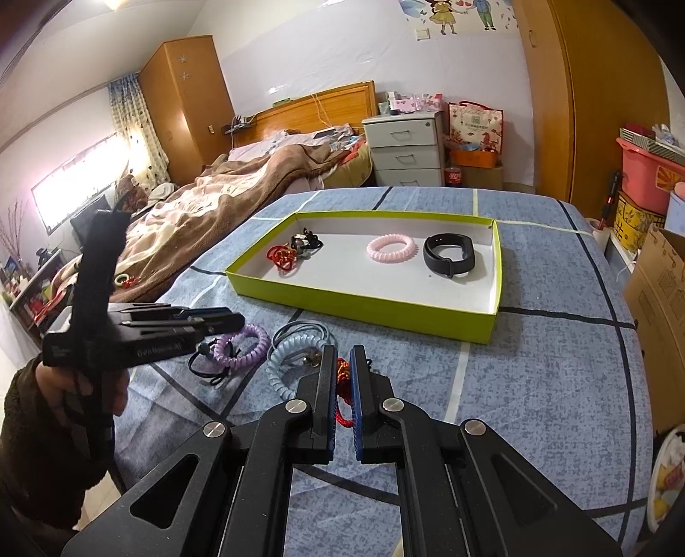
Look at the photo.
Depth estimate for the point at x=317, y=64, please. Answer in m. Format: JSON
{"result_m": 1.459}
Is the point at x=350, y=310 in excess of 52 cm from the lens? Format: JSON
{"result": false}
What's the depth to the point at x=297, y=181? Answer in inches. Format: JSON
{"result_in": 36.2}
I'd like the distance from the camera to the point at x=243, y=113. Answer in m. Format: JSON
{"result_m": 2.008}
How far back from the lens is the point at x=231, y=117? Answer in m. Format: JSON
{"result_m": 2.031}
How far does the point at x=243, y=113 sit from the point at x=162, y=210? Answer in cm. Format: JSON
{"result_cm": 138.6}
